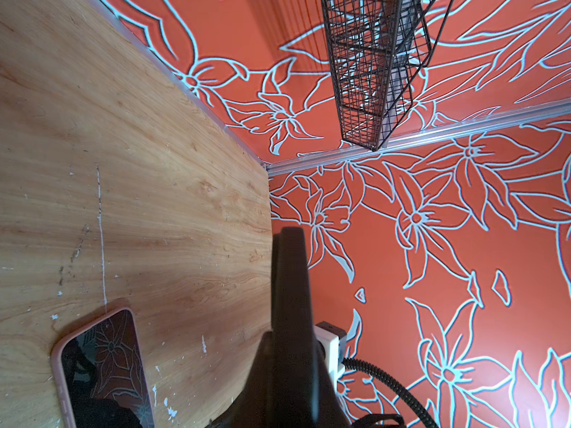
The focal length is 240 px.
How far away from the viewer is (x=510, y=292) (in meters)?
0.66

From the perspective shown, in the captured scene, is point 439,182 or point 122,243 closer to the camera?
point 122,243

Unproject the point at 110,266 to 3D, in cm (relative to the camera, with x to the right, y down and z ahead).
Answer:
(-19.5, 5.5, 26.6)

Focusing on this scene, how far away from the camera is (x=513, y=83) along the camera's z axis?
566mm

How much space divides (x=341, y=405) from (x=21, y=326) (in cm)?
26.2

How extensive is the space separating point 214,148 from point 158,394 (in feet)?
1.31

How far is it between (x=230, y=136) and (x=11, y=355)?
0.53 meters

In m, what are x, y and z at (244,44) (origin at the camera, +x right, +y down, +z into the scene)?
(-0.070, -0.272, 0.402)

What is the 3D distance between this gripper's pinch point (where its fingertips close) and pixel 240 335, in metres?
0.47

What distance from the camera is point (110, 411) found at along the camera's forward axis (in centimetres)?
24.0

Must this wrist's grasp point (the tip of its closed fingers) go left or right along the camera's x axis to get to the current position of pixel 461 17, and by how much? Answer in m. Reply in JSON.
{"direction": "right", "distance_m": 0.290}

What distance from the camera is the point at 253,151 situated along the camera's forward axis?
30.36 inches

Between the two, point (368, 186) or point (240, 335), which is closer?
point (240, 335)

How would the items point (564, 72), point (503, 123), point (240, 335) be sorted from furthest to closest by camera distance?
point (503, 123)
point (564, 72)
point (240, 335)

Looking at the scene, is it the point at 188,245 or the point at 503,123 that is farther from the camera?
the point at 503,123

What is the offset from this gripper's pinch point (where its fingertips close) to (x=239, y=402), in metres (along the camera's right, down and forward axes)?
(-0.010, -0.004, -0.034)

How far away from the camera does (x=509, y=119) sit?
0.70 m

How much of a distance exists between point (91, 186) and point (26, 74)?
4.11 inches

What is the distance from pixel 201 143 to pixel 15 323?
1.155 feet

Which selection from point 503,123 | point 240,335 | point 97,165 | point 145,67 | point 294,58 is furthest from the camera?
point 503,123

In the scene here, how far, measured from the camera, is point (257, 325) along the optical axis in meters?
0.60

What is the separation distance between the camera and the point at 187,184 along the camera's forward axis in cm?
41.2

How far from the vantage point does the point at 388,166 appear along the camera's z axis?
31.28 inches

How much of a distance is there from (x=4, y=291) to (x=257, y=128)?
55.3cm

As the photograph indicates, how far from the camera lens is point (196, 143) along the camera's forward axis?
1.476 ft

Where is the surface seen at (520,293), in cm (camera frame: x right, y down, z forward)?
(62.1, 19.5, 65.0)

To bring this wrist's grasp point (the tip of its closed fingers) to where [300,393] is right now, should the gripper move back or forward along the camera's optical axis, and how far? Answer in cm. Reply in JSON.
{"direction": "back", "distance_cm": 3.1}
